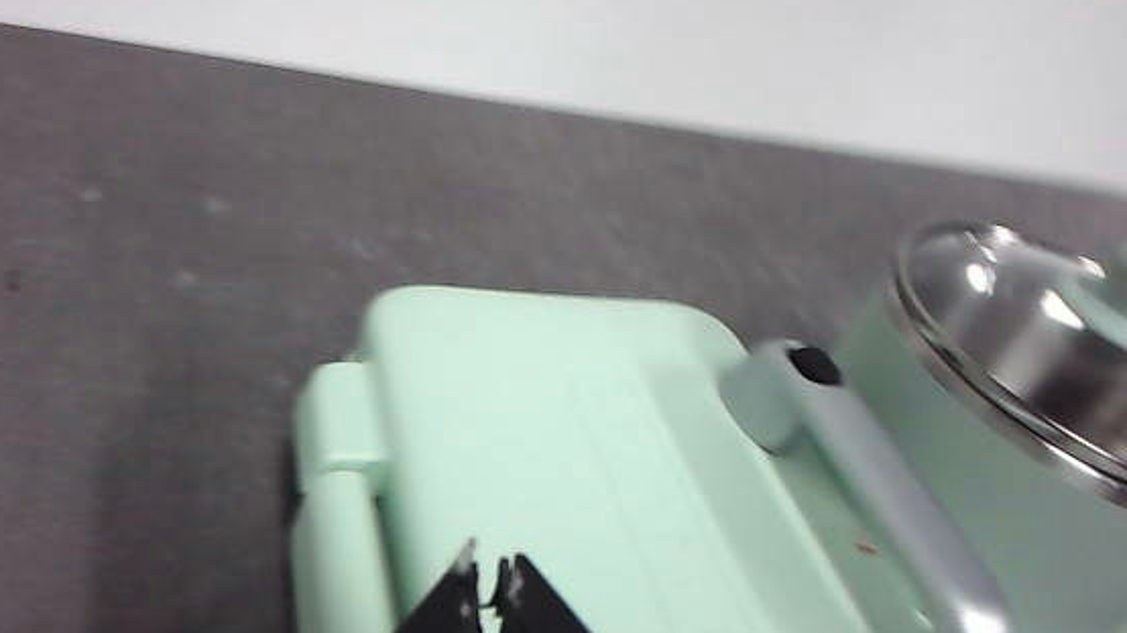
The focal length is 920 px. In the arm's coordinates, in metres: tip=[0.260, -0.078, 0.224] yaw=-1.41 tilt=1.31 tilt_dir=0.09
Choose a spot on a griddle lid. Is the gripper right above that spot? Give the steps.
Griddle lid: pixel (599, 509)
Where the gripper would land: below the picture
Gap right in the picture ≈ 0.061 m
Gap up in the picture ≈ 0.131 m
Picture right, in the arm's axes = (cos(yaw), sin(yaw)) = (cos(-1.41), sin(-1.41)) = (0.160, -0.987)
Picture up, in the arm's axes = (-sin(yaw), cos(yaw)) = (0.987, 0.160)
Move = gap right × picture right + gap up × picture up = 0.061 × (0.160, -0.987) + 0.131 × (0.987, 0.160) = (0.139, -0.039) m
Goal = tip + move = (0.260, -0.078) + (0.139, -0.039) = (0.399, -0.117) m
Length of the move = √(0.139² + (-0.039)²) = 0.144 m
Lined up (within 0.02 m)? 0.144 ≥ 0.02, so no
